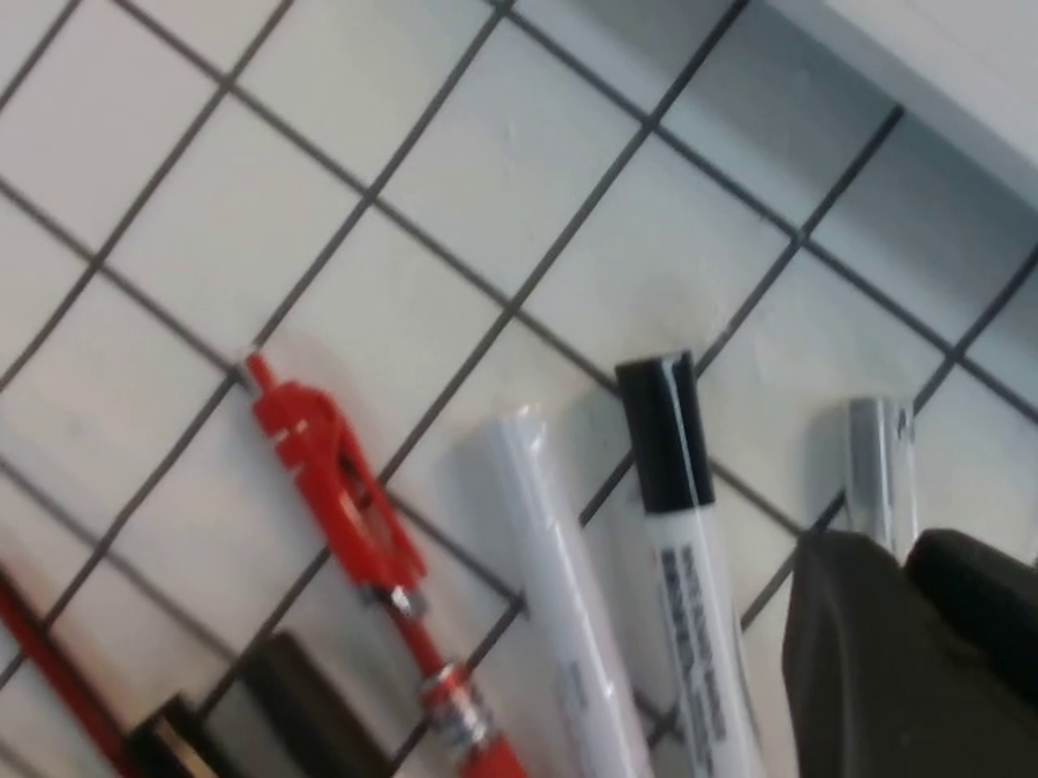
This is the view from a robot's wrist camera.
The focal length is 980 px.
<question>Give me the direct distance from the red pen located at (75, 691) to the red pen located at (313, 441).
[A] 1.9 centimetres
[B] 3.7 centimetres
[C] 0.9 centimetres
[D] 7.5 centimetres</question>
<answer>[D]</answer>
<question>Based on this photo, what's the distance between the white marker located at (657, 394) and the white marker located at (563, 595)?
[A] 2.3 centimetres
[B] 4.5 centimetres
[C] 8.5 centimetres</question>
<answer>[B]</answer>
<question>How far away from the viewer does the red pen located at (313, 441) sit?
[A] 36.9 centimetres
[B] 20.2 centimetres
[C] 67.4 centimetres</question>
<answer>[B]</answer>
